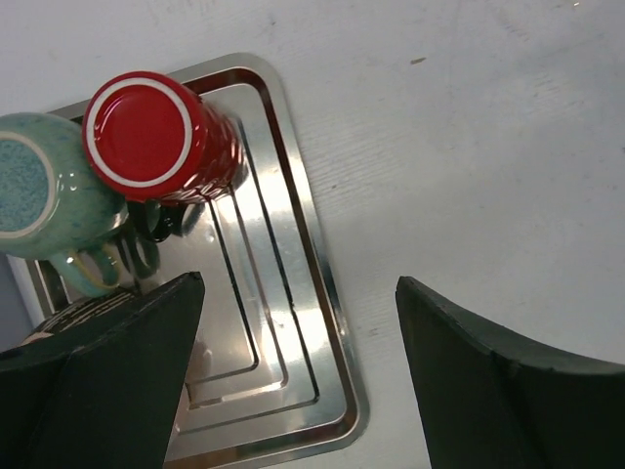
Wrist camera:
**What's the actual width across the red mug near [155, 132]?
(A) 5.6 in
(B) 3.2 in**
(B) 3.2 in

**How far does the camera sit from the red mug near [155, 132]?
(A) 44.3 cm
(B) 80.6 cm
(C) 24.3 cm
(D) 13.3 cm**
(C) 24.3 cm

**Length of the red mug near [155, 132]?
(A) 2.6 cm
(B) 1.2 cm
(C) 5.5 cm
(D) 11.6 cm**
(D) 11.6 cm

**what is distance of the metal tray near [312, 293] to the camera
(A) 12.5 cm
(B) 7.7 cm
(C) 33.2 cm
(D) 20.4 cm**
(C) 33.2 cm

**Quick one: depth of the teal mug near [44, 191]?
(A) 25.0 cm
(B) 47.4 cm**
(A) 25.0 cm

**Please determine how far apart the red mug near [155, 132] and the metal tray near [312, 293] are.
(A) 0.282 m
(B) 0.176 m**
(B) 0.176 m

